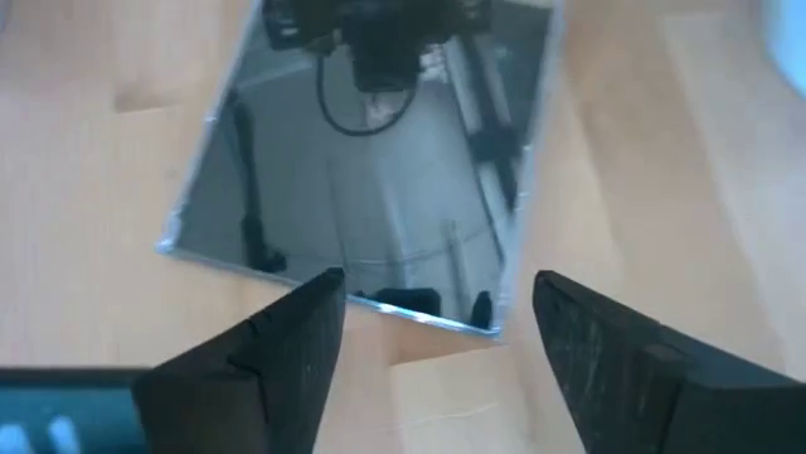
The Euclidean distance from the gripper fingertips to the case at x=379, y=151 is 73 millimeters.
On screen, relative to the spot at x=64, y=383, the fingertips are higher.
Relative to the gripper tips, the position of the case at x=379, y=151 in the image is higher.
